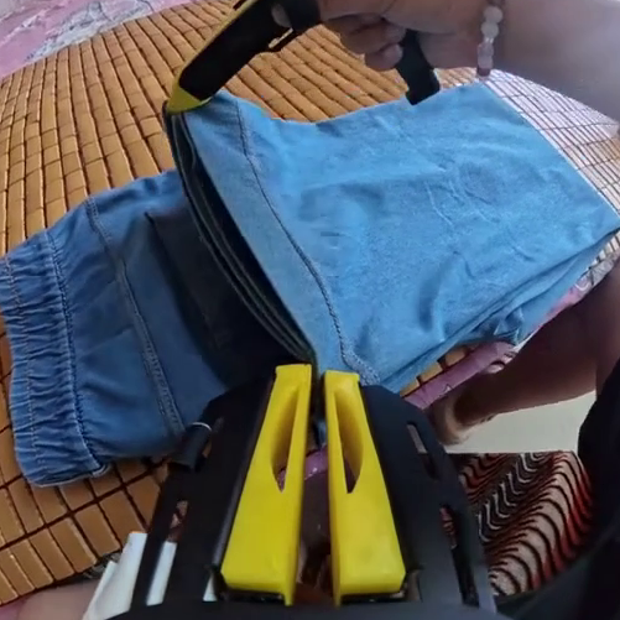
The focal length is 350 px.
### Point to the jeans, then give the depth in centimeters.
(395, 225), 27.4 centimeters

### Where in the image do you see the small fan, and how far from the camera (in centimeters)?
I can't see the small fan here.

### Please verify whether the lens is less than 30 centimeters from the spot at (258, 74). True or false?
False

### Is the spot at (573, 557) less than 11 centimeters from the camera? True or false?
False

